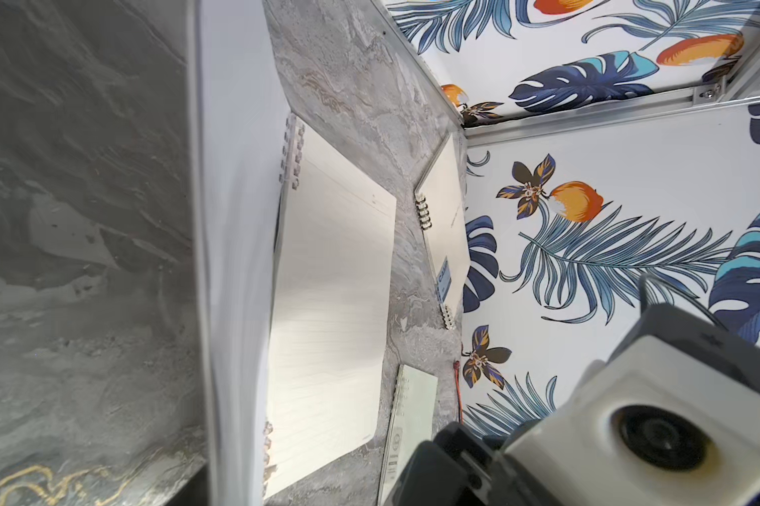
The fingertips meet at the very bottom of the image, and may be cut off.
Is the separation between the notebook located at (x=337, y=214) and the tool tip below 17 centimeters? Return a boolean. False
